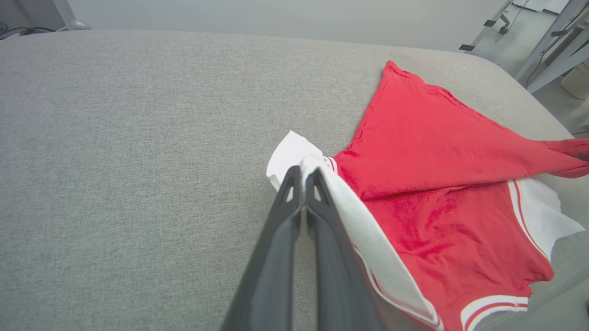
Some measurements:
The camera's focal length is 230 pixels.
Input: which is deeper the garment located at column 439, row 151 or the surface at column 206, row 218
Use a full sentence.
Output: When the garment located at column 439, row 151 and the surface at column 206, row 218 are compared by camera distance, the farther is the garment located at column 439, row 151.
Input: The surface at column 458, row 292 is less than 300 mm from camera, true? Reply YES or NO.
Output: YES
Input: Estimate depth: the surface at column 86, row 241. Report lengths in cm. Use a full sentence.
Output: The distance between the lens and the surface at column 86, row 241 is 18 cm.
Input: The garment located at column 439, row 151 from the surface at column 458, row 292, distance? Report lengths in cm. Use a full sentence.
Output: A straight line from the garment located at column 439, row 151 to the surface at column 458, row 292 would be 17 cm long.
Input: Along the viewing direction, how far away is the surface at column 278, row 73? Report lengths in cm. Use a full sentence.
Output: Relative to the camera, the surface at column 278, row 73 sits at a depth of 33 cm.
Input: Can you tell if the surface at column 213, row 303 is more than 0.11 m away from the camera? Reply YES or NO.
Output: YES
